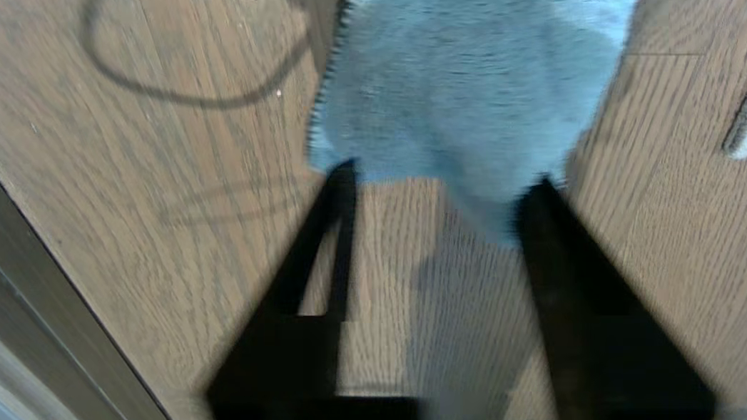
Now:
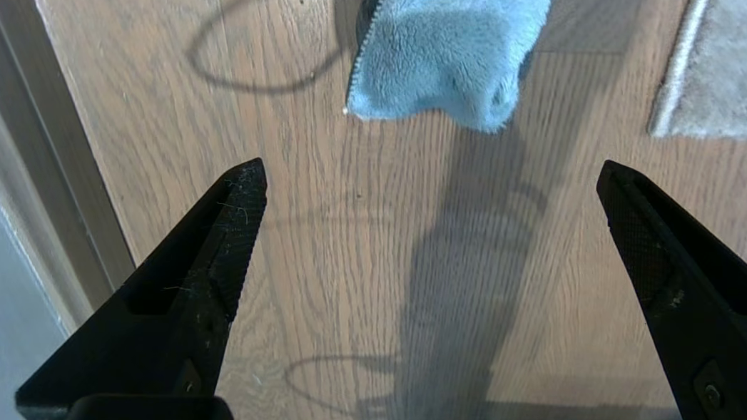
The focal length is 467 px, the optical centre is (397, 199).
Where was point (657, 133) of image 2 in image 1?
[738, 154]
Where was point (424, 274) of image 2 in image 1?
[434, 309]
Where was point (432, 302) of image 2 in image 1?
[443, 335]
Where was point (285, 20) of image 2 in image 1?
[233, 22]
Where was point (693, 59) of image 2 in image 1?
out of view
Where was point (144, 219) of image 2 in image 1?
[91, 262]
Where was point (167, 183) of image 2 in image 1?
[111, 224]
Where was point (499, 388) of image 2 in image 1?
[518, 410]
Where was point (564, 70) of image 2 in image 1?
[621, 76]
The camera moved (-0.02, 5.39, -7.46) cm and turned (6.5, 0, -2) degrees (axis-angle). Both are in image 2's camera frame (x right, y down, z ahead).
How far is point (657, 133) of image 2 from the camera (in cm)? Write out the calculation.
Match in image 1: (738, 154)
Lens distortion: small
With the camera's turn undone = (738, 154) rotated by (-6.5, 0, 2) degrees = (737, 219)
Disparity in y = 219 − 133 = 86 px
Pixels from centre = 219 − 199 = 20 px
Depth = (focal length × move down − pixels from centre × move ahead) ÷ disparity = (467 × 5.39 − 20 × (-7.46)) ÷ 86 = (2517.13 − (-149.2)) ÷ 86 = 2666.33 ÷ 86 = 31.0 cm
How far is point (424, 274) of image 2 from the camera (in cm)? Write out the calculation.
Match in image 1: (434, 309)
Lens distortion: small
With the camera's turn undone = (434, 309) rotated by (-6.5, 0, 2) degrees = (430, 368)
Disparity in y = 368 − 274 = 94 px
Pixels from centre = 368 − 199 = 169 px
Depth = (focal length × move down − pixels from centre × move ahead) ÷ disparity = (467 × 5.39 − 169 × (-7.46)) ÷ 94 = (2517.13 − (-1260.74)) ÷ 94 = 3777.87 ÷ 94 = 40.2 cm
